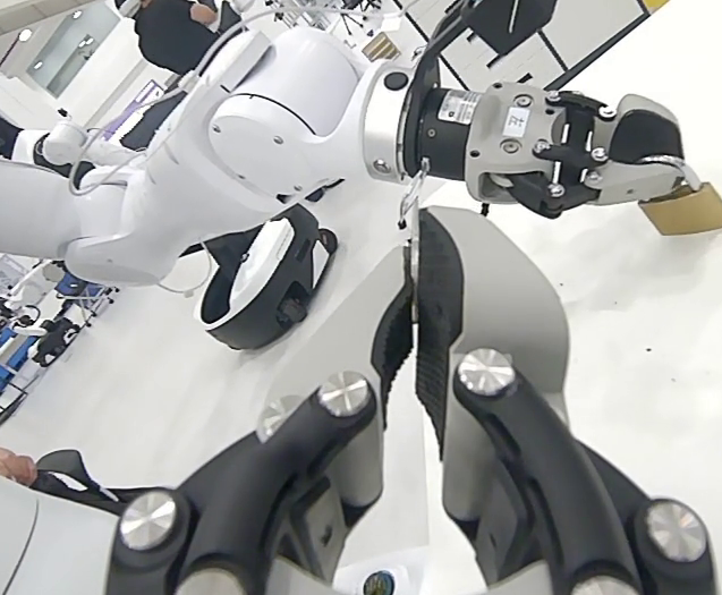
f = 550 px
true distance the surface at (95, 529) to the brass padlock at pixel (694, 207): 45.9 cm.
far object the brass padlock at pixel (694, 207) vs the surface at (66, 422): The surface at (66, 422).
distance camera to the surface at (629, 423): 28.0 cm.
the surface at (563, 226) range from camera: 42.0 cm.
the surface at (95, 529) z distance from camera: 41.4 cm.
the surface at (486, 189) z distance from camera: 31.8 cm.
